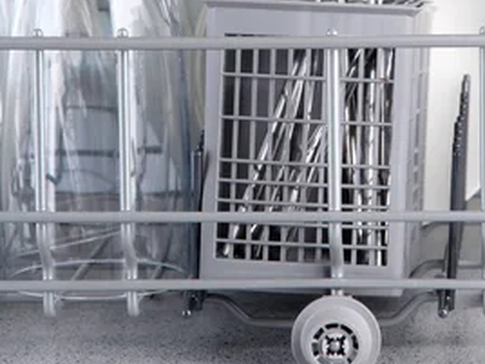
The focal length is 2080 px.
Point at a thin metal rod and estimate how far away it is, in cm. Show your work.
Location: (125, 169)
Edges: (122, 31), (133, 314)
Size in the image = √((133 − 122)² + (314 − 31)²) = 283 px
Real size ≈ 11.5 cm
Distance from the camera = focal length × real size / size in the image = 2080 × 11.5 / 283 = 84.5 cm
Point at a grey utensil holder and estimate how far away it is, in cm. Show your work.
Location: (297, 140)
Edges: (297, 277), (323, 6)
Size in the image = √((323 − 297)² + (277 − 6)²) = 272 px
Real size ≈ 11.2 cm
Distance from the camera = focal length × real size / size in the image = 2080 × 11.2 / 272 = 85.6 cm
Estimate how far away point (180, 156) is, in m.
0.891
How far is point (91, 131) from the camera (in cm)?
87.5
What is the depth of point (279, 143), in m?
0.861
